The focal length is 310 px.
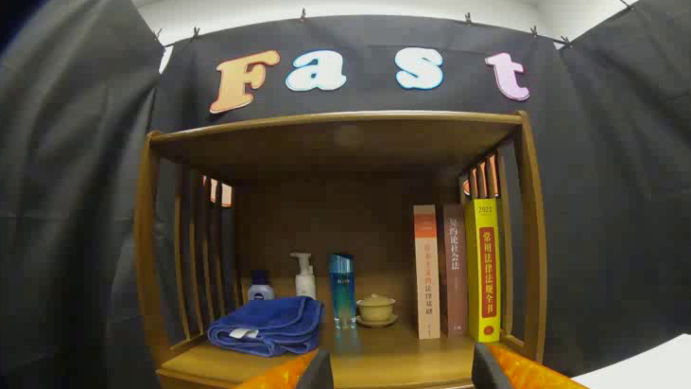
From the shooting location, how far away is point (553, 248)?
0.955 metres

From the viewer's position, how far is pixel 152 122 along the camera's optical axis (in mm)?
1192

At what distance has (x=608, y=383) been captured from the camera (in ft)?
1.024

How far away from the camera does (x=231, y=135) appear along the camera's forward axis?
1.499 ft

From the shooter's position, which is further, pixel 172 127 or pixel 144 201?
pixel 172 127

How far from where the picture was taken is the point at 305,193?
2.544 feet

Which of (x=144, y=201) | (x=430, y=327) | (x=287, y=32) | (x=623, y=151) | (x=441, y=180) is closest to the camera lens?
(x=144, y=201)

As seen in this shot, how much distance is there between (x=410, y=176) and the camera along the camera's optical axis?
733 mm

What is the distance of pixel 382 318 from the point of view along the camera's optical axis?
0.612 meters

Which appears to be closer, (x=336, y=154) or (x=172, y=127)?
(x=336, y=154)

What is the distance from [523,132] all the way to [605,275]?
105.7 centimetres

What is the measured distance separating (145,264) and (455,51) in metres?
1.439

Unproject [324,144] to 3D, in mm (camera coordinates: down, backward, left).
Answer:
(-97, -520, 37)

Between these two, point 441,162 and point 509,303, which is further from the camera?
point 441,162

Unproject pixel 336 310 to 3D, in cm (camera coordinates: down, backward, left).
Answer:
(29.9, -65.7, 2.6)

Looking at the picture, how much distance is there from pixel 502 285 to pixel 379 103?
3.004 feet

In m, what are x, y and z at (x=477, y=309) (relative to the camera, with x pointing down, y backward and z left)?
(0.221, -0.457, -0.221)

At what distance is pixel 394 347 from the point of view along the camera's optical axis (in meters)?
0.473

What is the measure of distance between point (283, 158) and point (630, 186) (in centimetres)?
137.5

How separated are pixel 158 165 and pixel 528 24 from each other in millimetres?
2083

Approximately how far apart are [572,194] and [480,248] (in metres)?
0.868

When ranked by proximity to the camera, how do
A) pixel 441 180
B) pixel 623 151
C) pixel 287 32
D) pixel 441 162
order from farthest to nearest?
pixel 287 32 > pixel 623 151 > pixel 441 180 > pixel 441 162

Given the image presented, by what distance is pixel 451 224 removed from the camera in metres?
0.551
